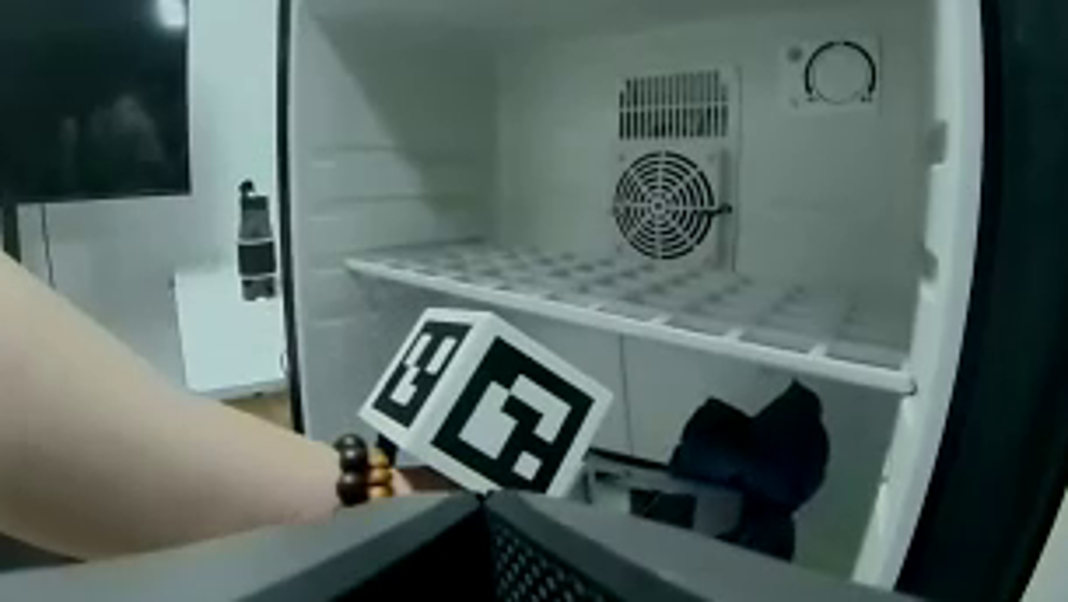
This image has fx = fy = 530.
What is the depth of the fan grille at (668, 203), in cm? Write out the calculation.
True size ≈ 8.0 cm
Opposite edges: (616, 221), (716, 188)
Size in the image = √((716 − 616)² + (221 − 188)²) = 105 px
Distance = focal length × true size ÷ size in the image = 530 × 8.0 ÷ 105 = 40.4 cm
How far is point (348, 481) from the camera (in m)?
0.20
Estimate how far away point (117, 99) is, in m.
1.21
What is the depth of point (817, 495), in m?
0.32
